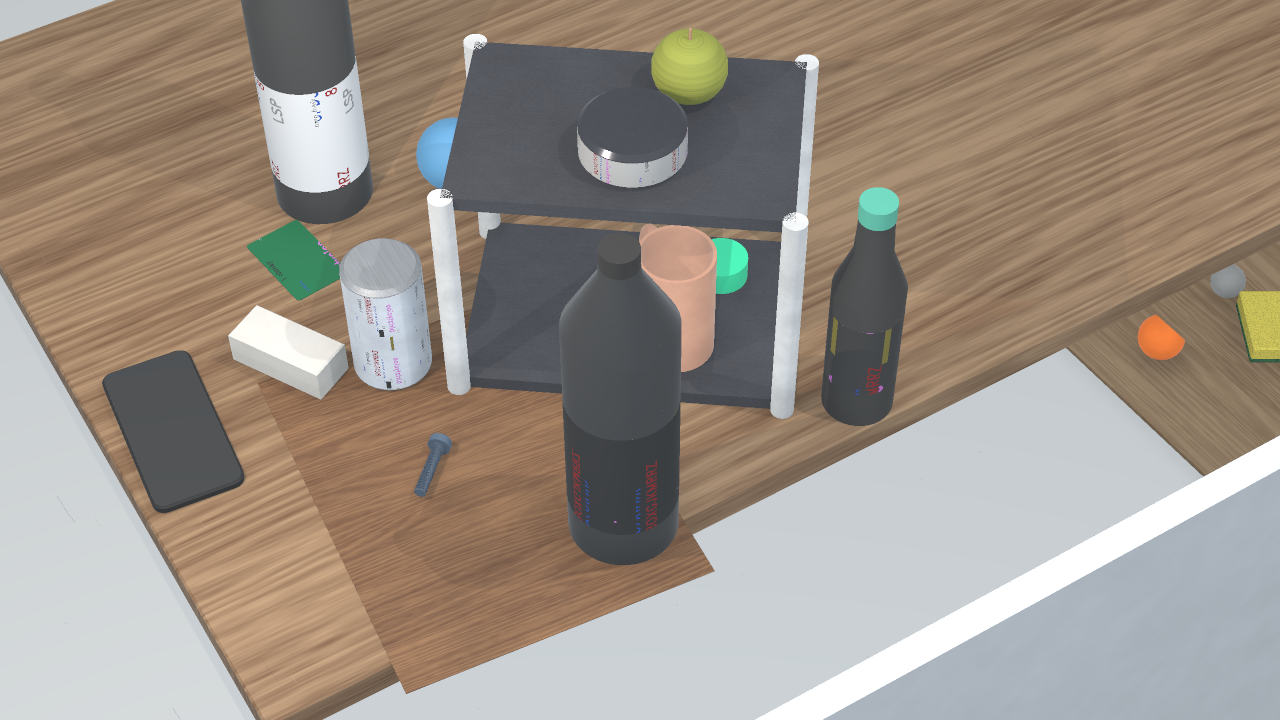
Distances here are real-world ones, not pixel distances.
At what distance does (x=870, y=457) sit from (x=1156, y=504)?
1459mm

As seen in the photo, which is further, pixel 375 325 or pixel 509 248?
pixel 509 248

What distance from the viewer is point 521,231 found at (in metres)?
1.911

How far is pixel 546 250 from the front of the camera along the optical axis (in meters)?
1.895

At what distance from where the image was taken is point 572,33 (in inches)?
82.98

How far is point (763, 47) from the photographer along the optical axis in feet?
6.867

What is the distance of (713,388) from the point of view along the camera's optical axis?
1789mm

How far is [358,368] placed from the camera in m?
1.799

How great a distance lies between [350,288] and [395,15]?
495 mm

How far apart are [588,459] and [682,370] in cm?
22.4

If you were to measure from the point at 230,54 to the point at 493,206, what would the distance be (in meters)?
0.559

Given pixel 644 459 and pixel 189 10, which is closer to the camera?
pixel 644 459

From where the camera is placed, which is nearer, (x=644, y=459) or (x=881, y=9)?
(x=644, y=459)

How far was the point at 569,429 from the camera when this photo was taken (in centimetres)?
159.7

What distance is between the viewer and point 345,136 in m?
1.873

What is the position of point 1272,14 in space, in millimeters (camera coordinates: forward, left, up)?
(2123, -624, 341)

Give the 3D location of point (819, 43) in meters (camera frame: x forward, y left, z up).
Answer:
(2.097, -0.175, 0.308)
